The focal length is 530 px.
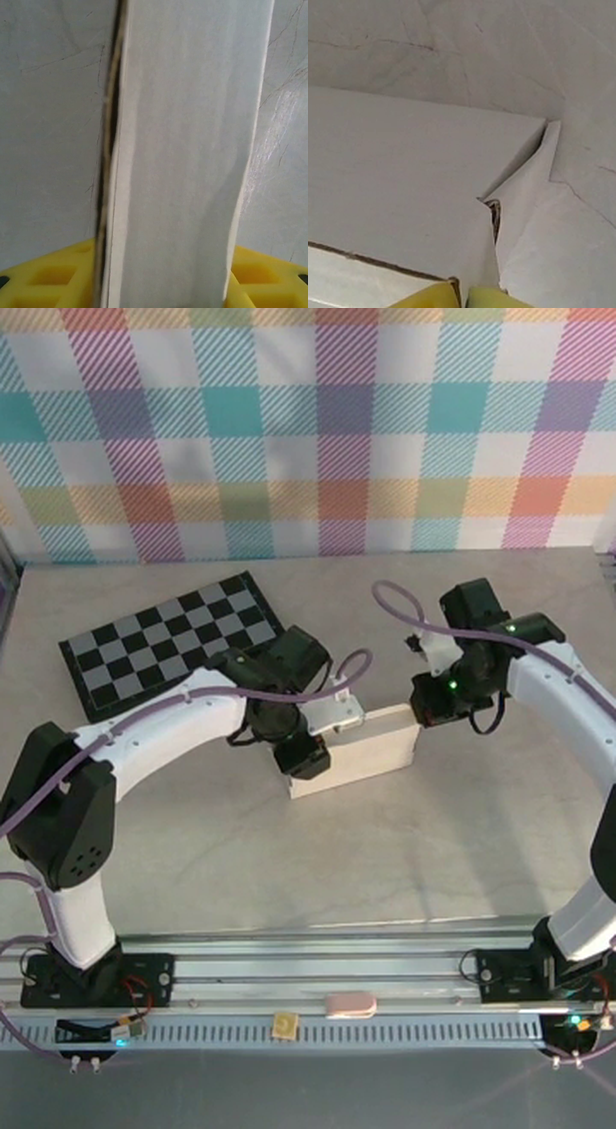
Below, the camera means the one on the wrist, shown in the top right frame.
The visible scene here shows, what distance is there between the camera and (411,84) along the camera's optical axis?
0.774 feet

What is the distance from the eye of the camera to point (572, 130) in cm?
22.2

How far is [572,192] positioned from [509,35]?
0.072m

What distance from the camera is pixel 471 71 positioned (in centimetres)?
22.8

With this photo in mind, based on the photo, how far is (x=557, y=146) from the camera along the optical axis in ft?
0.736

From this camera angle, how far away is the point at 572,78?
21.8 centimetres

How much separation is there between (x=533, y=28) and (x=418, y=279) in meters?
0.146

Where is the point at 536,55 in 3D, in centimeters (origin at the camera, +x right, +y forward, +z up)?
(3.2, 22.0, 4.2)

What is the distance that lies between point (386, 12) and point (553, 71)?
0.080m

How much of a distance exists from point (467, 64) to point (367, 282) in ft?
0.462

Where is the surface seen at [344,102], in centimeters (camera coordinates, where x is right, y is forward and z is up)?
(-5.0, 22.0, 2.2)

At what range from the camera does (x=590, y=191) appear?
0.736 ft

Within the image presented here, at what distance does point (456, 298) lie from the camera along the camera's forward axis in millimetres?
87

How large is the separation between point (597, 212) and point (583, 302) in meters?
0.041

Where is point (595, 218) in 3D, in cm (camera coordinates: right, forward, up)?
(5.7, 22.6, -2.7)

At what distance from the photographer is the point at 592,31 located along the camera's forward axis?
0.212 meters

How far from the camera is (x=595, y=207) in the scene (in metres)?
0.225
